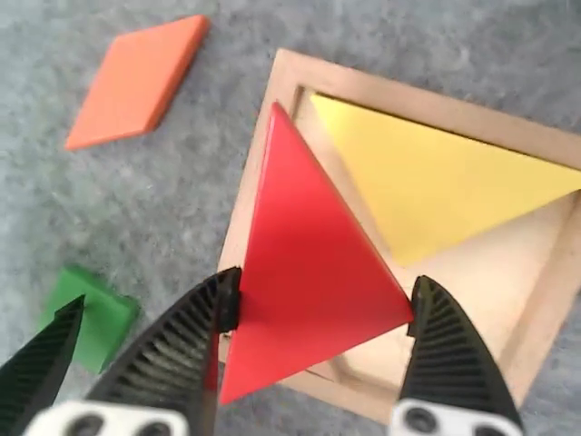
Range to the red triangle at column 305, row 272?
Maybe 0.112 m.
The red triangle at column 305, row 272 from point column 535, row 49, distance?
It comes to 0.108 m.
Distance of the square wooden tray at column 391, row 90 from the lens?
Its depth is about 0.145 m.
Depth to point column 454, row 247, please.
Close to 0.153 m.
